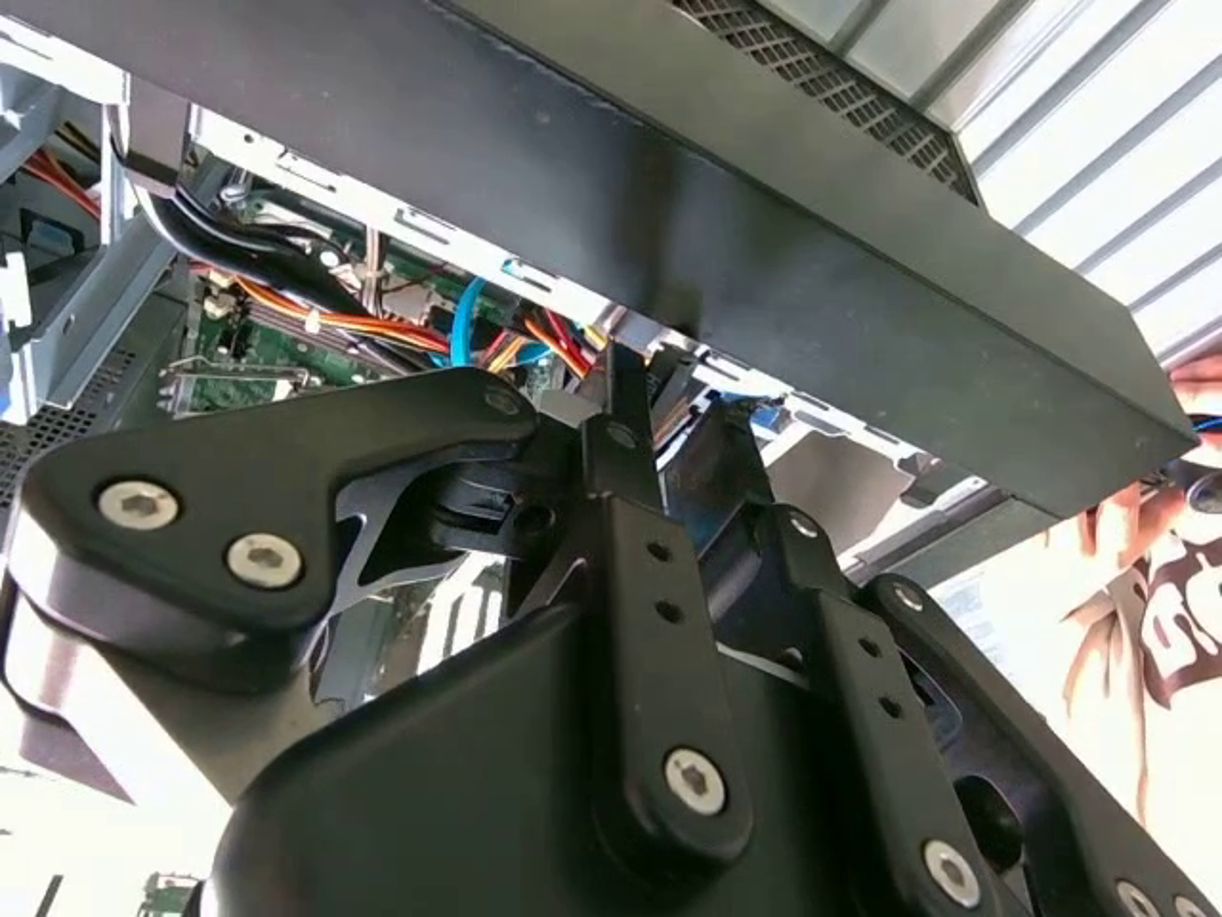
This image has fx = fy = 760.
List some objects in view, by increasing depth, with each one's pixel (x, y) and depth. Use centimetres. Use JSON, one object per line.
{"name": "black cable", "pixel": [193, 211], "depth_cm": 19.6}
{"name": "blue cable", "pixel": [464, 314], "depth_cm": 20.3}
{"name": "black cable", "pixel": [294, 274], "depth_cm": 25.3}
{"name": "orange wire bundle", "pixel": [42, 165], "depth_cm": 26.7}
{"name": "orange wire bundle", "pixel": [413, 335], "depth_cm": 27.7}
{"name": "black cable", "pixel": [398, 360], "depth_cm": 30.1}
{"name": "green circuit board", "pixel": [273, 363], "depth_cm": 39.9}

